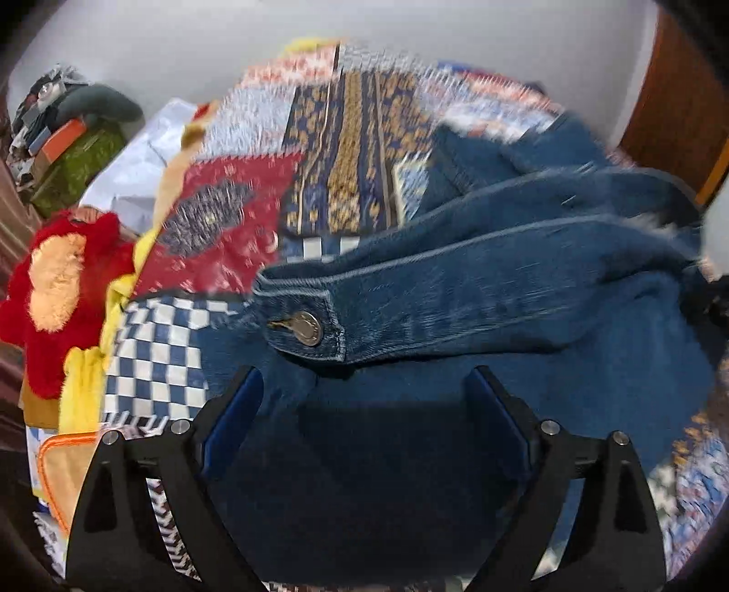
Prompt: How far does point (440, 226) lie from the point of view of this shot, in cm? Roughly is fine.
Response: The range from the camera to point (440, 226) is 13 centimetres.

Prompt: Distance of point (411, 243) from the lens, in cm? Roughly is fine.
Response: Looking through the camera, point (411, 243) is about 14 centimetres away.

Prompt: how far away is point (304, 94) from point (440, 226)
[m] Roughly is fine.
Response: The estimated distance from point (304, 94) to point (440, 226) is 0.35 metres.

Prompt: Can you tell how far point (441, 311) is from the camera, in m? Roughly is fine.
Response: The distance from the camera to point (441, 311) is 0.12 metres.

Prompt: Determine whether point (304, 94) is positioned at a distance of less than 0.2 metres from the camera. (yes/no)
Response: No

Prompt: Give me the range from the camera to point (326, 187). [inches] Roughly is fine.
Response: From where the picture was taken, point (326, 187) is about 9 inches away.

